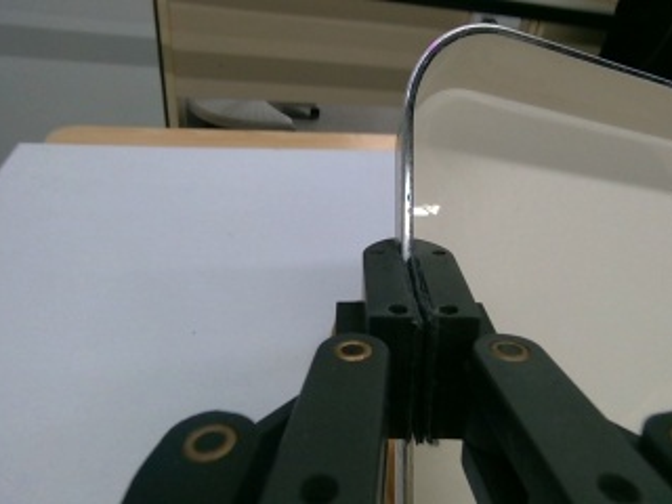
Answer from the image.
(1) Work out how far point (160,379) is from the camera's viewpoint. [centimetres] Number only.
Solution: 20.5
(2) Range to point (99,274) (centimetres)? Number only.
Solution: 25.8
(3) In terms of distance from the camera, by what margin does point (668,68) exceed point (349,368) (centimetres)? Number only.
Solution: 110.6
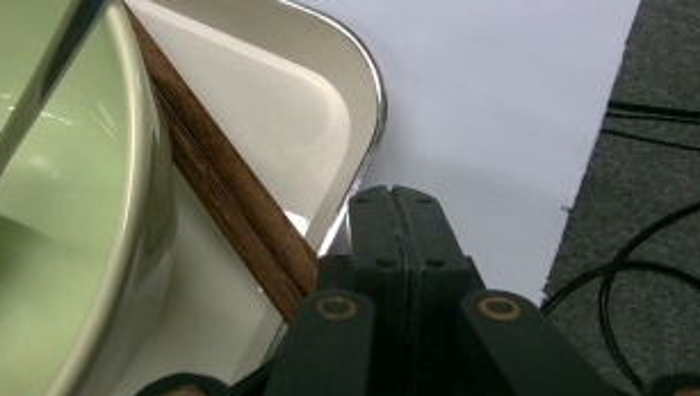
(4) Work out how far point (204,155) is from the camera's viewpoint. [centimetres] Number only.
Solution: 12.1
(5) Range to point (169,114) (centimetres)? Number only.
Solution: 12.4
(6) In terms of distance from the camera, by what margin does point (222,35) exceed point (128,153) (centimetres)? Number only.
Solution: 7.9
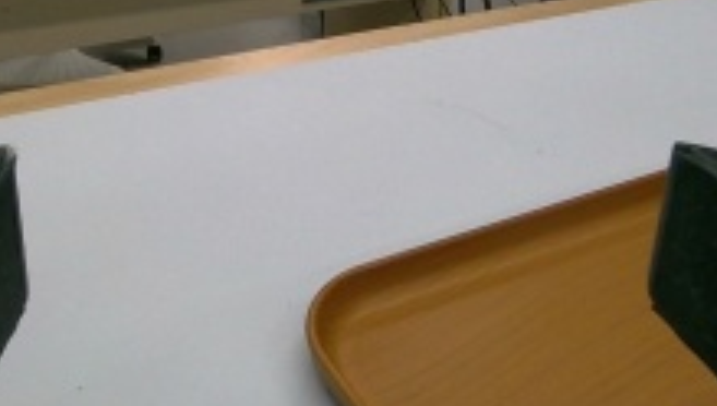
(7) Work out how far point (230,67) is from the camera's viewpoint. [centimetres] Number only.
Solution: 49.1
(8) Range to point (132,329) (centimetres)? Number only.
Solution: 23.2
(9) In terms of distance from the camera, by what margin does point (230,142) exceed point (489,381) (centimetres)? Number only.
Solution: 13.5
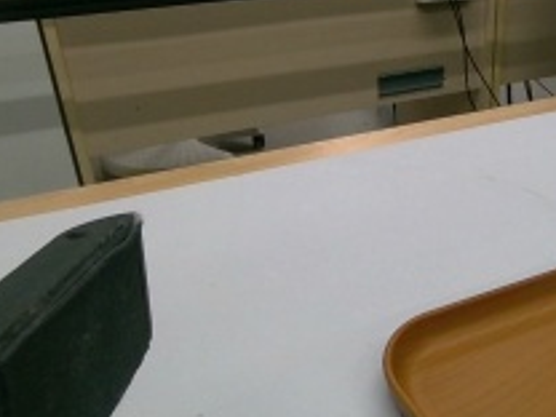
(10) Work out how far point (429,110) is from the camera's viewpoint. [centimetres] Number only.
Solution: 178.9
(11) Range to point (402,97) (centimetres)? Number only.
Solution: 156.3
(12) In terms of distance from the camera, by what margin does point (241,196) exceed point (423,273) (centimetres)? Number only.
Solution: 11.1
